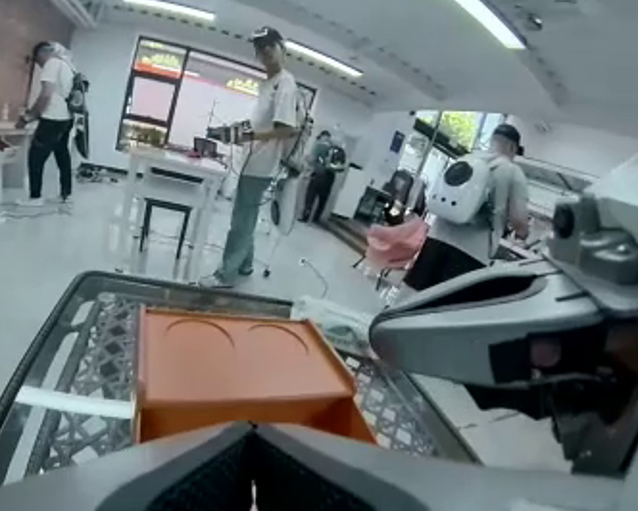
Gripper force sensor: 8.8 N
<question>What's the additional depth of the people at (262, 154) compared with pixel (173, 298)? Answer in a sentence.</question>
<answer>Behind pixel (173, 298), at a greater camera distance, sits the people at (262, 154), by 4.3 feet.</answer>
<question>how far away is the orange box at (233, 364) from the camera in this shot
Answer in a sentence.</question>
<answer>In camera coordinates, the orange box at (233, 364) has a depth of 1.0 feet.</answer>
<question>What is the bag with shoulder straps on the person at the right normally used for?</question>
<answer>A backpack is normally used for carrying things on your back.</answer>
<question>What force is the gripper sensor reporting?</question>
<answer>The gripper force sensor is reporting 8.8 N.</answer>
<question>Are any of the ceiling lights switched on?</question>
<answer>Yes, they are lit.</answer>
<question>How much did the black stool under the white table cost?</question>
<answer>The photo can't tell me what the stool cost.</answer>
